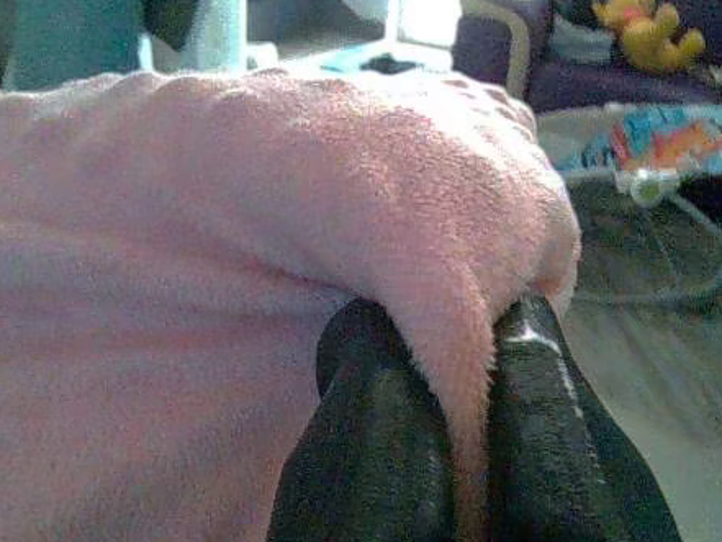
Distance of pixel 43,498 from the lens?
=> That's 9.4 cm.
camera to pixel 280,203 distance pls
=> Somewhere near 9.3 cm.
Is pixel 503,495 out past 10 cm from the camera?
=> No.
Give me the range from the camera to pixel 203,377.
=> Roughly 10.5 cm from the viewpoint.
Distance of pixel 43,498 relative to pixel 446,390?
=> About 6.3 cm.
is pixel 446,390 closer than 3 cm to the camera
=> No.
